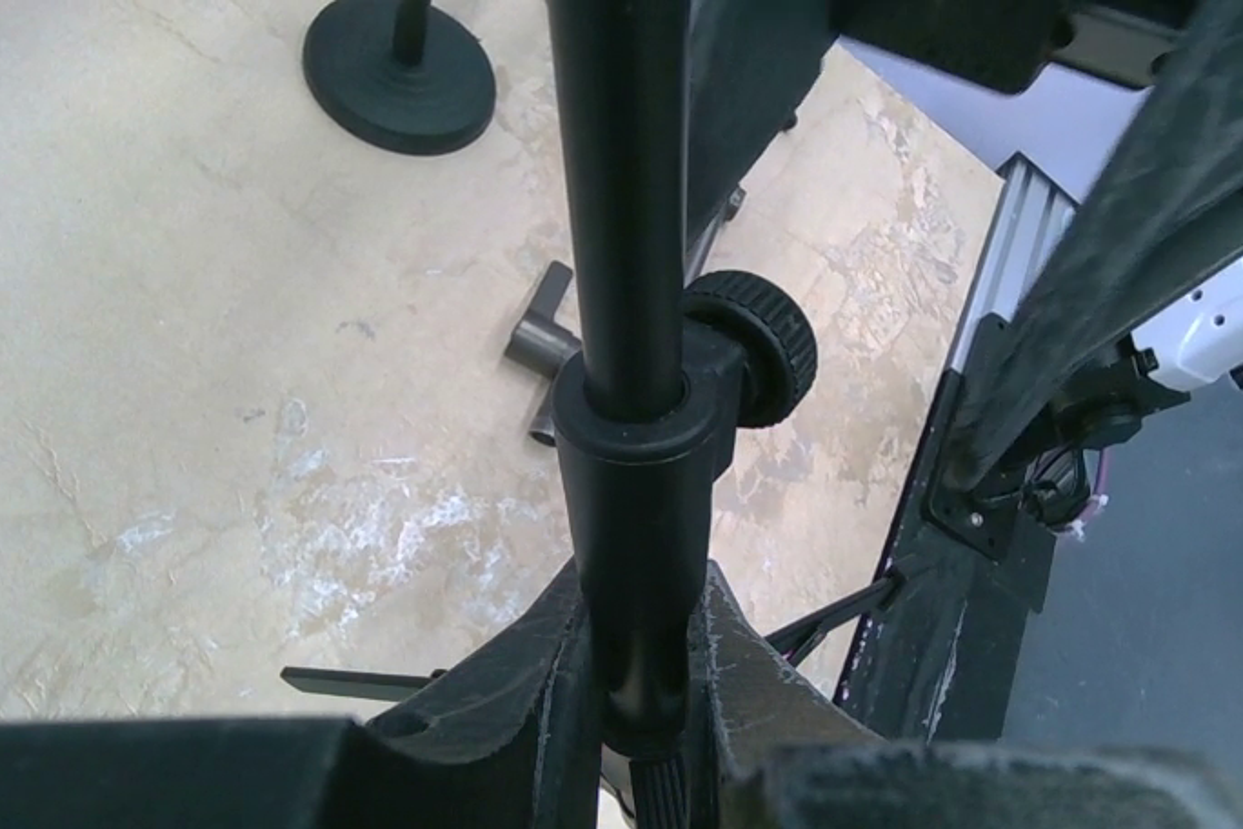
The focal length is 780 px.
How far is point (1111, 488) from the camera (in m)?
0.615
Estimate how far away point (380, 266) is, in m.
0.427
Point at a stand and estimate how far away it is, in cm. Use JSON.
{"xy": [398, 71], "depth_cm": 45.6}
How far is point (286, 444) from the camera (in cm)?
37.6
